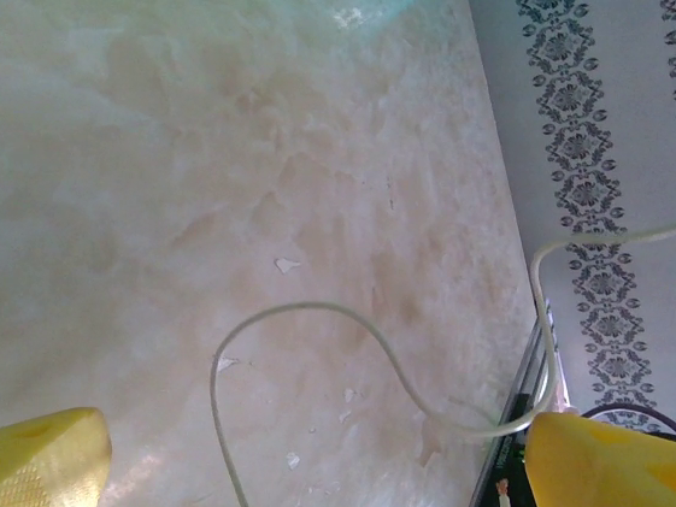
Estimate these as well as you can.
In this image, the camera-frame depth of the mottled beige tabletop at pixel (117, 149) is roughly 13.8 cm.
